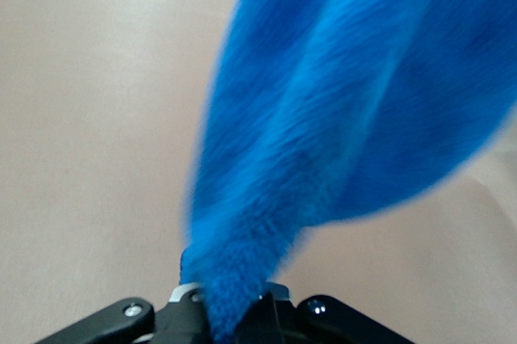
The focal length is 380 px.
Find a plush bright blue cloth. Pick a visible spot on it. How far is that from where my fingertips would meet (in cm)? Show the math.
Where the fingertips would meet: pixel (237, 267), depth ≈ 16.4 cm
Plush bright blue cloth: pixel (399, 13), depth ≈ 12.2 cm
Ahead = object depth - fingertip depth = 12.2 - 16.4 = -4.2 cm
Right of the fingertips ≈ 5.6 cm
Down from the fingertips ≈ -9.9 cm
Distance = sqrt(ahead^2 + right^2 + down^2) = sqrt((-4.2)^2 + 5.6^2 + (-9.9)^2) = 12.1 cm
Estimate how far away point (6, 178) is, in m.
0.338
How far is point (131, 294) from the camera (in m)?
0.302
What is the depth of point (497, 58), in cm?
13.8
